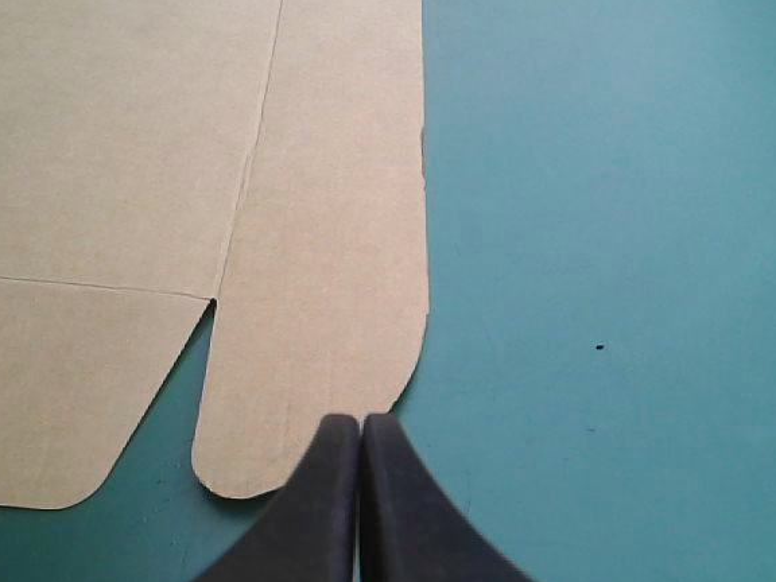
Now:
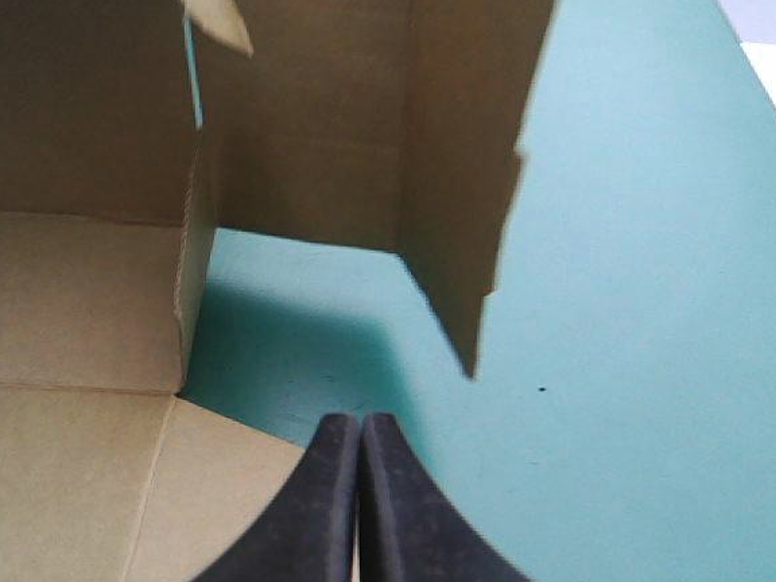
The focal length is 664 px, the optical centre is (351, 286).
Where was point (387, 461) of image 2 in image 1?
on the gripper
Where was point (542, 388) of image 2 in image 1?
[599, 346]
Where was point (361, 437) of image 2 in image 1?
on the gripper
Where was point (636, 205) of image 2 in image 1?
[709, 144]
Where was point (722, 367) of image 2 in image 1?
out of view
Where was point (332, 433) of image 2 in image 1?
on the gripper
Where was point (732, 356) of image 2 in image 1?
out of view
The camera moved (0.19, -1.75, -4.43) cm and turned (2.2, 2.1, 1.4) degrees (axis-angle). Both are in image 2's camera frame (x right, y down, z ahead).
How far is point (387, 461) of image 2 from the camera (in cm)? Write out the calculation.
In image 1: it moves with the camera, so can't triangulate
Depth ≈ 9.8 cm
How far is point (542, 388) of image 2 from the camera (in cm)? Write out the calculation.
In image 1: (599, 346)
Lens distortion: small
Without the rotation = (599, 346) rotated by (-2.2, -2.1, -1.4) degrees = (574, 365)
Parallax in x = 574 - 542 = 32 px
Pixels from centre = 574 - 351 = 223 px
Depth = (focal length × move right - pixels from centre × move ahead) / parallax = (664 × 0.19 - 223 × (-4.43)) / 32 = (126.16 - (-987.89)) / 32 = 1114.05 / 32 = 34.8 cm
